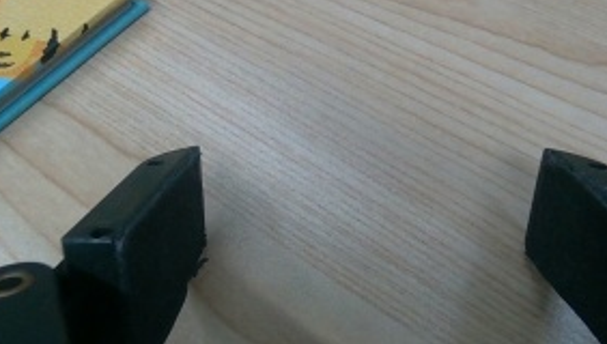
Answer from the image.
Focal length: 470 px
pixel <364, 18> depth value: 13 cm.
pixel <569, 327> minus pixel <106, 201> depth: 2 cm.
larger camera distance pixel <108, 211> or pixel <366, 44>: Pixel <366, 44>.
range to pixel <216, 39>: 13 cm.
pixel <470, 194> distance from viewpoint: 11 cm.
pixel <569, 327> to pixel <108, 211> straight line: 9 cm.
